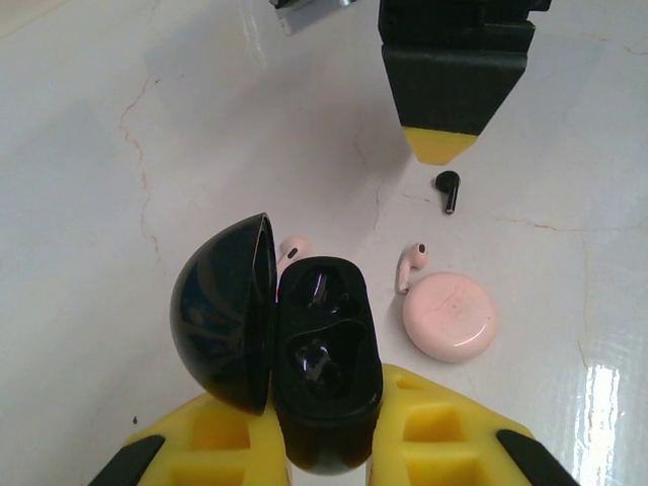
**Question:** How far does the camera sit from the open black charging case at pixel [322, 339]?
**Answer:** roughly 0.083 metres

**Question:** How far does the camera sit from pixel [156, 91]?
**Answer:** roughly 0.367 metres

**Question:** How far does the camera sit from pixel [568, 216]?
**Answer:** roughly 0.262 metres

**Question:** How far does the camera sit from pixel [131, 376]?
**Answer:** roughly 0.216 metres

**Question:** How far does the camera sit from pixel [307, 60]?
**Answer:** roughly 0.383 metres

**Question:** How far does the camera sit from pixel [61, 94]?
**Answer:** roughly 0.372 metres

